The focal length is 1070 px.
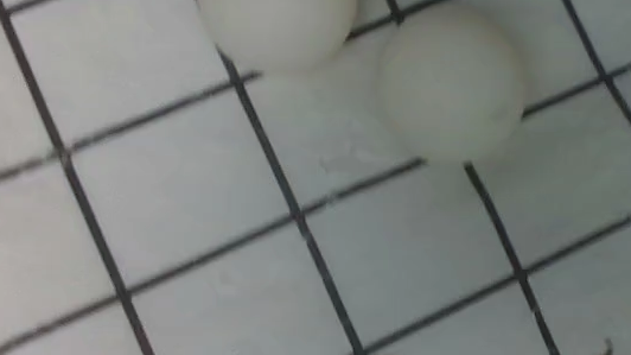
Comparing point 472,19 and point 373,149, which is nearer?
point 472,19

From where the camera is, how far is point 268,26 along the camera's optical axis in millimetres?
268

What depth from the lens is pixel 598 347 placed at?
0.281m

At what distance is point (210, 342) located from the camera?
28.0 cm

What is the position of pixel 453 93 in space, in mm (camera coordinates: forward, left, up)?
(263, -34, 21)

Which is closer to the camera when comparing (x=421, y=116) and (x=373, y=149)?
(x=421, y=116)

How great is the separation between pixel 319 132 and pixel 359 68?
21 millimetres

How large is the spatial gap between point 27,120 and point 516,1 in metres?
0.134

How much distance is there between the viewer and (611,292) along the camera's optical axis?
28.4 cm

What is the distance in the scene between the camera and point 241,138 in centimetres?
29.0

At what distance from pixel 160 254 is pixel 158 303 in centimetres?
1.2

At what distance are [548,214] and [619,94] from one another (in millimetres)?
41

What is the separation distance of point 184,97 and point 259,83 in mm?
20

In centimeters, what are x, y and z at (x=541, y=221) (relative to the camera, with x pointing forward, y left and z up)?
(28.7, -6.1, -1.2)

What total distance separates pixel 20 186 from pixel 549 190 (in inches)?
5.41

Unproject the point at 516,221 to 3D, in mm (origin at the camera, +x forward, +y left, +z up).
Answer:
(287, -54, -12)

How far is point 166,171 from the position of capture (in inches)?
11.34

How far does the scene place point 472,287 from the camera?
28.4 cm

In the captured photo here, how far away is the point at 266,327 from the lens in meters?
0.281

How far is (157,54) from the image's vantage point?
29.4 centimetres
